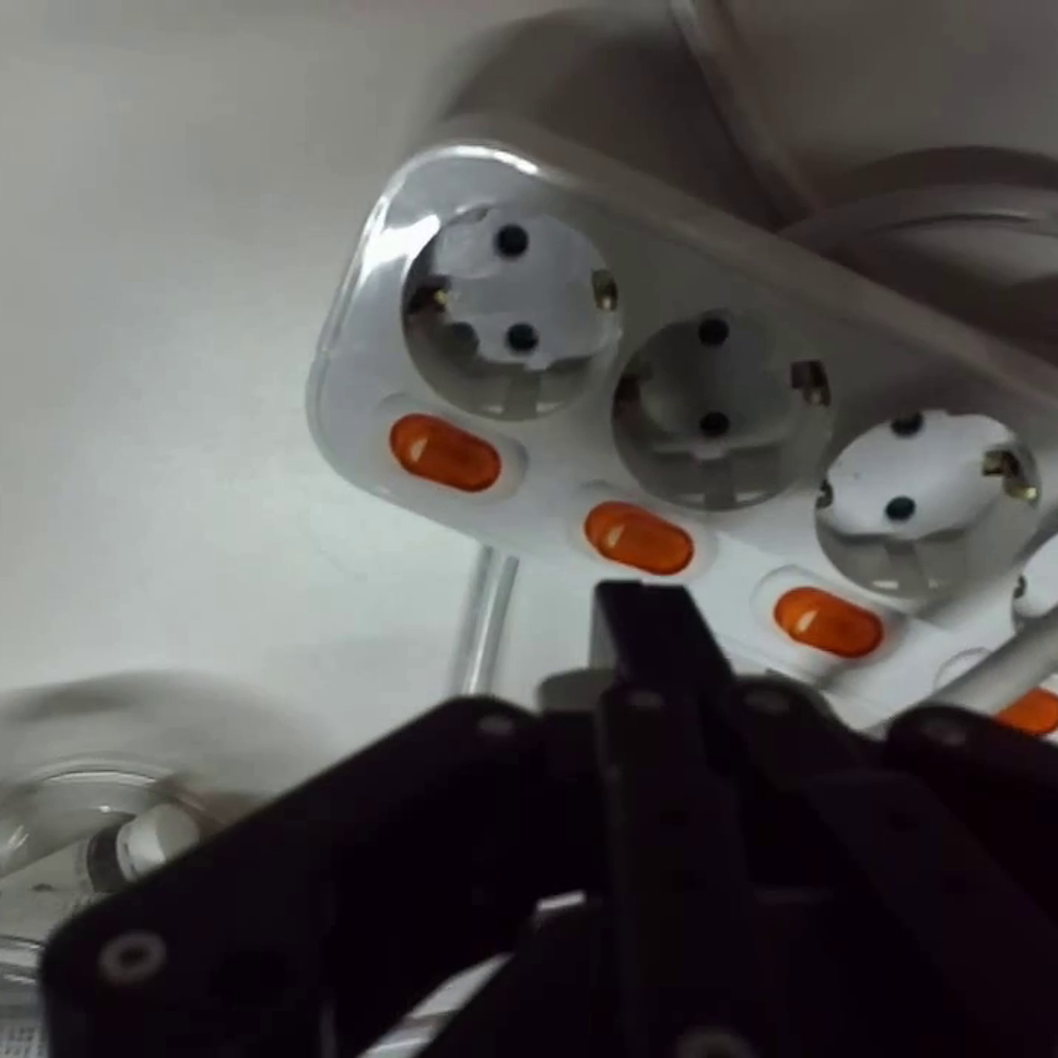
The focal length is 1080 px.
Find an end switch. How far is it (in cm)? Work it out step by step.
Location: (444, 451)
Edge pixels: (389, 428), (497, 480)
Span in pixels = sqrt((497 - 389)**2 + (480 - 428)**2) = 120 px
Real span ~ 2.3 cm
Depth = focal length * real span / span in pixels = 1080 * 2.3 / 120 = 20.7 cm
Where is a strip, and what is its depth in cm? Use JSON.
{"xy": [770, 542], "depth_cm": 20.7}
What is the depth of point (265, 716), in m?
0.293
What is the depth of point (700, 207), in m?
0.193
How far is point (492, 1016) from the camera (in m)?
0.083
